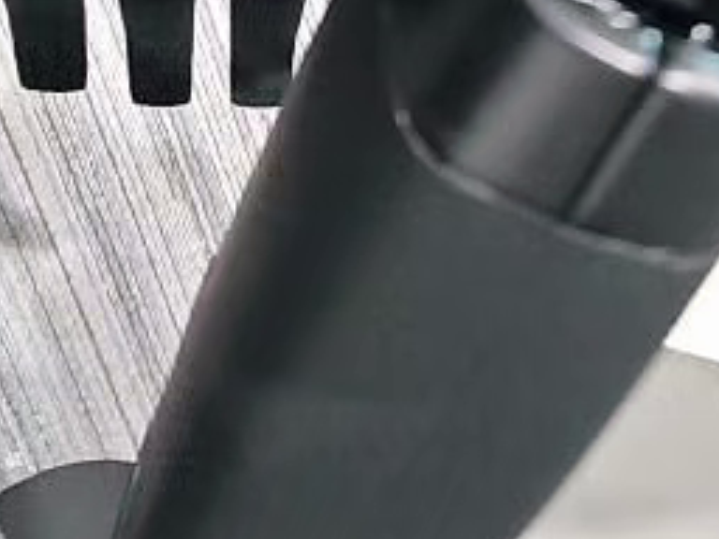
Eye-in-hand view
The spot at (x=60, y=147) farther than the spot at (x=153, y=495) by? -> 54.9 centimeters
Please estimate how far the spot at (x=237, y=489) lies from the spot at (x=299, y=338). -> 1.9 centimeters
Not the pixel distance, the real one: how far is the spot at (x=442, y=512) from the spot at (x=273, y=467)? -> 1.6 centimeters
